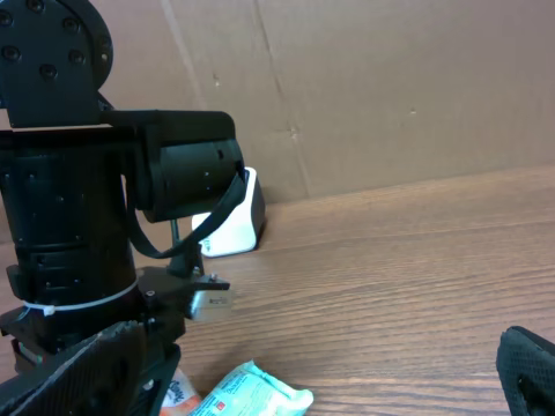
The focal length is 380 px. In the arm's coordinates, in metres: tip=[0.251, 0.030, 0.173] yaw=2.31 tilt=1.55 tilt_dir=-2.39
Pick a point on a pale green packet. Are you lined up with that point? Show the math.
Pale green packet: pixel (250, 393)
Spot straight below the gripper: below the picture
Error right in the picture ≈ -0.092 m
Error up in the picture ≈ 0.120 m
Picture right, in the arm's axes = (cos(yaw), sin(yaw)) = (cos(2.31), sin(2.31)) = (-0.674, 0.739)
Picture up, in the arm's axes = (-sin(yaw), cos(yaw)) = (-0.739, -0.674)
Move = error right × picture right + error up × picture up = -0.092 × (-0.674, 0.739) + 0.120 × (-0.739, -0.674) = (-0.027, -0.149) m
Target = tip + move = (0.251, 0.030) + (-0.027, -0.149) = (0.224, -0.119) m
Distance to move = √((-0.027)² + (-0.149)²) = 0.151 m
Lined up (within 0.02 m)? 0.151 ≥ 0.02, so no
